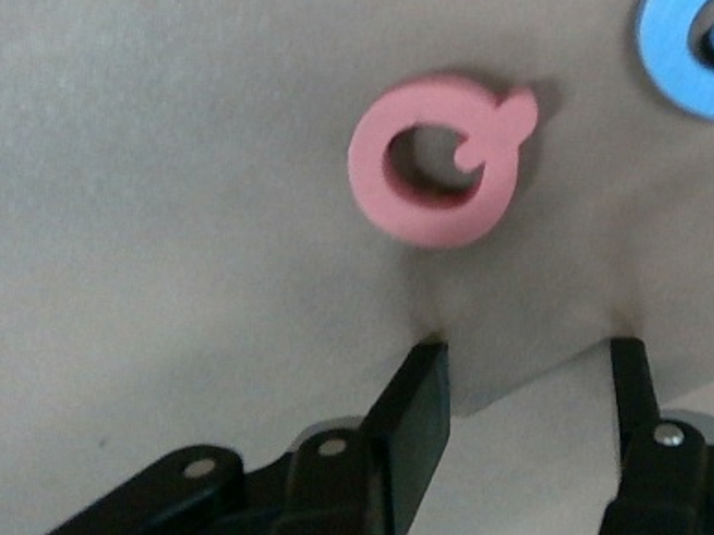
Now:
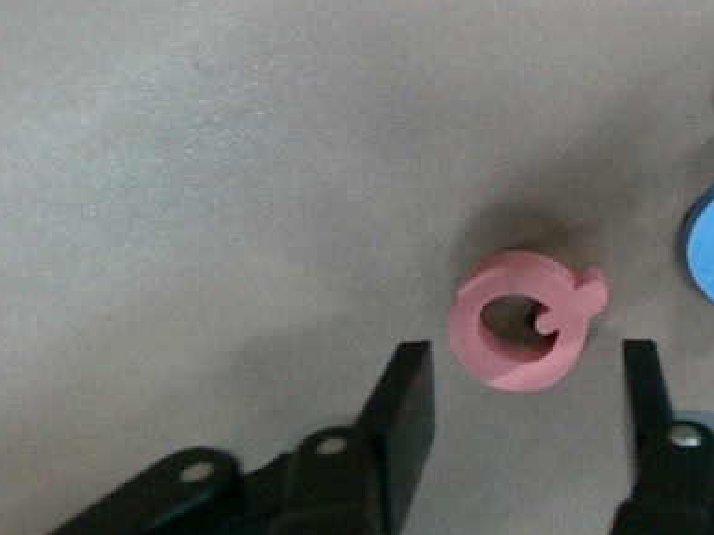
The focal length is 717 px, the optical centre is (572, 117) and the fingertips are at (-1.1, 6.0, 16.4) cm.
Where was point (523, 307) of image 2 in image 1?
[442, 145]
